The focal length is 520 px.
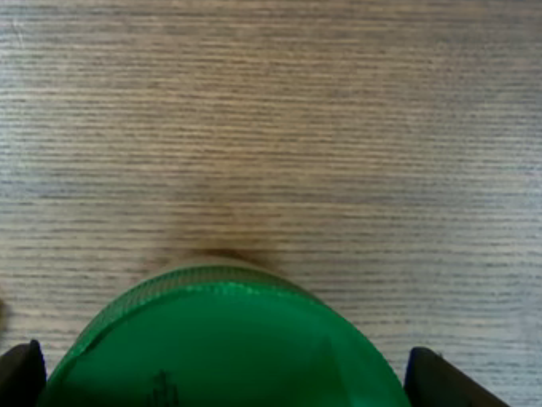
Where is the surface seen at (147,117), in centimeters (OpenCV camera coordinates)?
(-3.8, -2.6, 15.5)

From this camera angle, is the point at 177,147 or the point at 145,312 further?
the point at 177,147

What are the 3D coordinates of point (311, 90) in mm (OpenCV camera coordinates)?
(12, -34, 157)

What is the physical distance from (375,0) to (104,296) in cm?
12.4

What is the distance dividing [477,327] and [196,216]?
3.92 inches

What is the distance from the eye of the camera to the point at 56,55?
0.148m

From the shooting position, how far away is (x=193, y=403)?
0.086 metres

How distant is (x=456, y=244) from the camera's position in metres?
0.172

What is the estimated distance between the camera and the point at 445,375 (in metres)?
0.083

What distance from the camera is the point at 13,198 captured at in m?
0.156

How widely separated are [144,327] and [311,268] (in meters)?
0.092

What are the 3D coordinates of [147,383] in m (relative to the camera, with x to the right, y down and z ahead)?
(-0.020, 0.029, 0.084)

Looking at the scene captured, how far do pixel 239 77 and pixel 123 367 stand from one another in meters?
0.098

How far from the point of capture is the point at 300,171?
0.162 m

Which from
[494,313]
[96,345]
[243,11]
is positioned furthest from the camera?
[494,313]

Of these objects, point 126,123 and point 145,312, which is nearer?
point 145,312

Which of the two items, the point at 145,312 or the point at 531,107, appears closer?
the point at 145,312

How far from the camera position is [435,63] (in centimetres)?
15.9

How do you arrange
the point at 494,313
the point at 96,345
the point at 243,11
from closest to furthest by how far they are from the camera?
1. the point at 96,345
2. the point at 243,11
3. the point at 494,313

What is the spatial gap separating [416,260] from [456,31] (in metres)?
0.072

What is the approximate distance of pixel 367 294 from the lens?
17.3 centimetres

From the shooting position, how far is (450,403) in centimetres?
7.9

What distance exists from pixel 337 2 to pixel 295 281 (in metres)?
0.087
